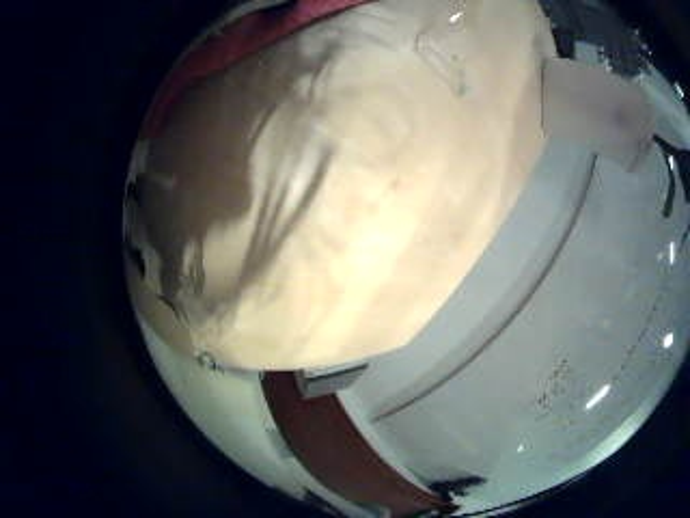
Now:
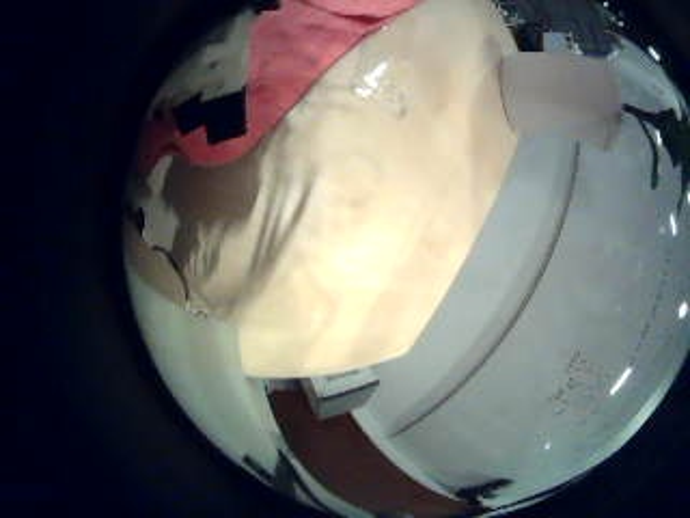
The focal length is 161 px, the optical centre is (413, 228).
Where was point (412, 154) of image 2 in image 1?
[461, 139]
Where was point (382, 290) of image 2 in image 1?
[401, 282]
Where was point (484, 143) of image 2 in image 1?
[520, 141]
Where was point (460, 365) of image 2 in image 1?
[449, 357]
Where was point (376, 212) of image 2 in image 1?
[414, 198]
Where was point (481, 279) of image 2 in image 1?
[482, 275]
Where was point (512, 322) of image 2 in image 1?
[505, 322]
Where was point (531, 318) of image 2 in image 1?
[525, 321]
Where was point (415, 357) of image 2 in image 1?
[405, 343]
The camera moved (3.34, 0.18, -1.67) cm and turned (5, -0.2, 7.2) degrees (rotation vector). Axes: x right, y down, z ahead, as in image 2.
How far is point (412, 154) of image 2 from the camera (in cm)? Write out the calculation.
In image 1: (461, 139)
Lens distortion: too large to triangulate
Estimated depth ≈ 15.1 cm
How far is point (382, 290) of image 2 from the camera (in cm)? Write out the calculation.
In image 1: (401, 282)
Lens distortion: small
With the camera's turn undone = (401, 282) rotated by (-5, 0.2, -7.2) degrees = (409, 299)
Shift in x = 409 - 382 = 27 px
Pixels from centre = 409 - 413 = -4 px
Depth = (focal length · move right - pixels from centre · move ahead) / shift = (161 · 3.34 - (-4) · (-1.67)) / 27 = (537.74 - 6.68) / 27 = 531.06 / 27 = 19.7 cm
